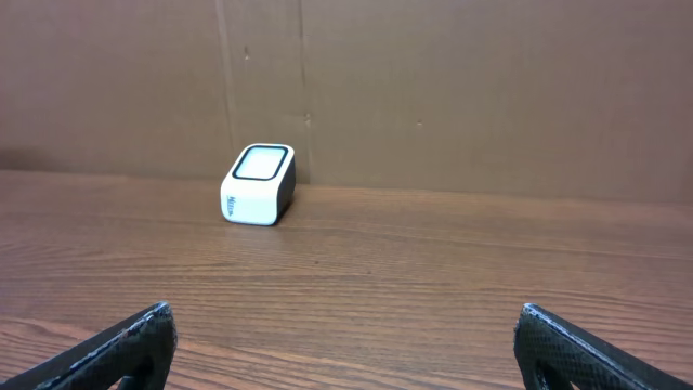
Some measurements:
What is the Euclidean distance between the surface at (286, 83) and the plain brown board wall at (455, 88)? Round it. 0.28 meters
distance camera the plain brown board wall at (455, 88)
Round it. 0.55 meters
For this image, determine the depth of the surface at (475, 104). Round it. 0.55 meters
